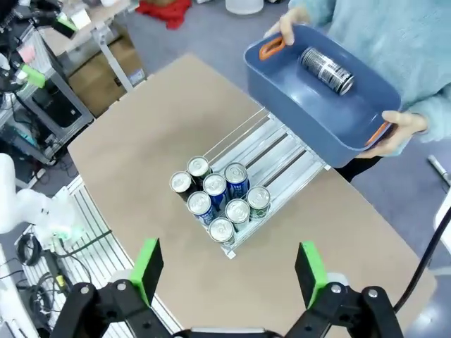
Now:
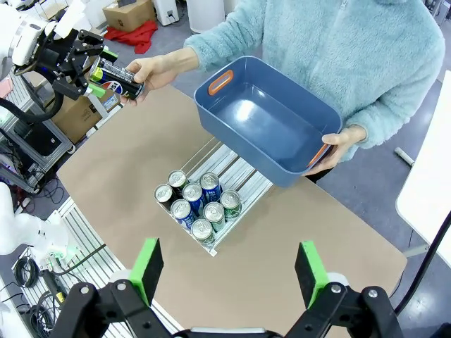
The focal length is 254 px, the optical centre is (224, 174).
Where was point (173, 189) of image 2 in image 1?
[193, 178]
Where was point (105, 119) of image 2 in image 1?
[129, 93]
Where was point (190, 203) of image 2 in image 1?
[211, 197]
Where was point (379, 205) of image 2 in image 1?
[407, 213]
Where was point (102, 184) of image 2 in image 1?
[115, 163]
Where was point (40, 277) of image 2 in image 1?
[42, 257]
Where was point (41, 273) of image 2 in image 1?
[43, 253]
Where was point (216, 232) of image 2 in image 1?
[238, 232]
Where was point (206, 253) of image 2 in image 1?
[223, 254]
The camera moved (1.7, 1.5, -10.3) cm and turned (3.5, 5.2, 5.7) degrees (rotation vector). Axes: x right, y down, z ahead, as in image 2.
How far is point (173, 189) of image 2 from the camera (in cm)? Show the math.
Same point in image 1: (193, 178)
Lens distortion: small
With the camera's turn undone = (193, 178) rotated by (-3.5, -5.2, -5.7) degrees = (171, 198)
Disparity in y = 198 − 189 = 9 px, too small to triangulate
Estimated depth ≈ 68.7 cm
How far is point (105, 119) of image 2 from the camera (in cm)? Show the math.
Same point in image 1: (129, 93)
Lens distortion: too large to triangulate
Estimated depth ≈ 200.9 cm
